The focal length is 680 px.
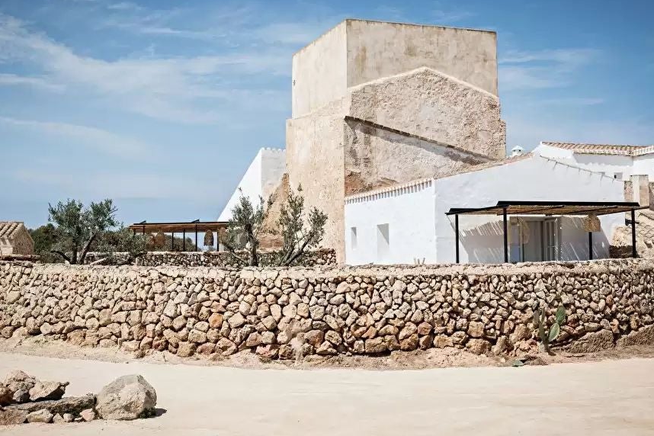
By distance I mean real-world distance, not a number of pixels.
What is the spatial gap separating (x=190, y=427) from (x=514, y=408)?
164 inches

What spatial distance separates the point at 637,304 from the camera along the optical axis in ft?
45.8

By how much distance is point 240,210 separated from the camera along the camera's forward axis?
19.0 meters

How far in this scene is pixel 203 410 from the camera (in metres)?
8.87

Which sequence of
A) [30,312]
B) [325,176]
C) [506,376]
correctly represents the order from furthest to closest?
[325,176] → [30,312] → [506,376]

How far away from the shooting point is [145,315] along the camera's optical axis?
41.1 ft

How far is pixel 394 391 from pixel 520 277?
4348 mm

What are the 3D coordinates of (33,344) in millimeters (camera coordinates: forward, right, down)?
(13234, -5709, 2471)

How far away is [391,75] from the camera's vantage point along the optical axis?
91.1ft

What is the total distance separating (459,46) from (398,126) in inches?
185

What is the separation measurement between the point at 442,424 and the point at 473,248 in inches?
448

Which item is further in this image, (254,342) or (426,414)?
(254,342)

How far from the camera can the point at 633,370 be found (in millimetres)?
11812

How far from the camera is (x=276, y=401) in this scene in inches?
370

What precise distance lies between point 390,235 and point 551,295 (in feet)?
27.4

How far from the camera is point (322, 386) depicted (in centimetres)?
1032

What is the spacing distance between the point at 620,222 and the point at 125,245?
16.2 m

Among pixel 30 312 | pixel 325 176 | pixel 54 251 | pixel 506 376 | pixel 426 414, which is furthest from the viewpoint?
pixel 325 176

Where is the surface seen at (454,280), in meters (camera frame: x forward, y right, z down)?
(12.68, 2.39, 1.16)

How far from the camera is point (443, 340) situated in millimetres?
12353

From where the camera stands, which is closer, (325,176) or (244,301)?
(244,301)

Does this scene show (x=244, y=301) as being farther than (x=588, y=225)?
No

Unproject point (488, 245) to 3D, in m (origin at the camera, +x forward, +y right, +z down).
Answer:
(19.35, 4.63, 0.79)
